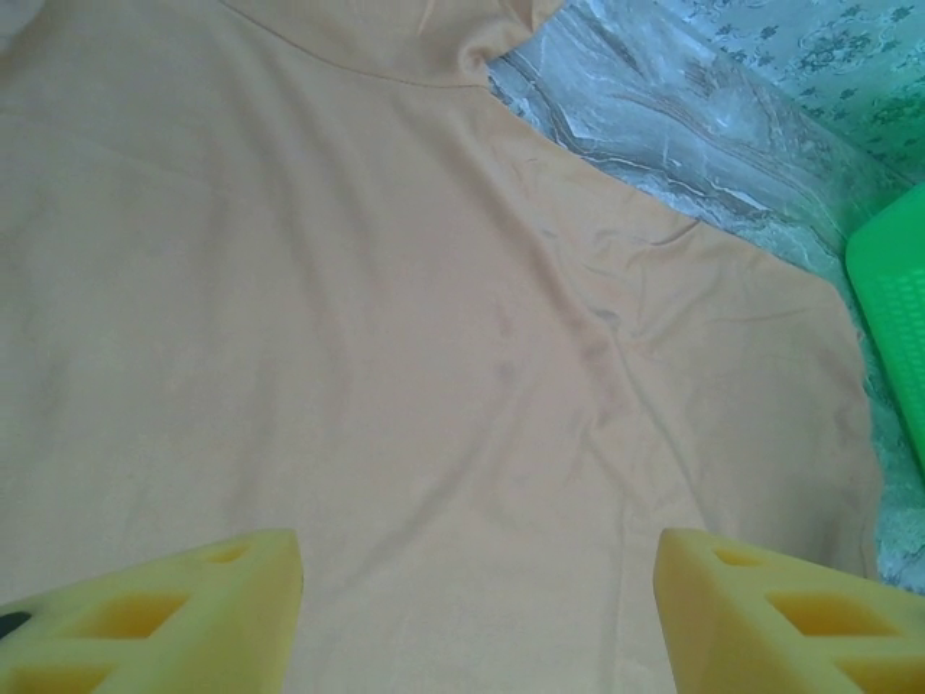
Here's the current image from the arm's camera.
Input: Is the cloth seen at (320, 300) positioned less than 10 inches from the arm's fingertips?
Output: yes
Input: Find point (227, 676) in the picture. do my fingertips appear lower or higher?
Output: higher
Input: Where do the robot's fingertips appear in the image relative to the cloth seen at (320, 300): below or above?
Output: below
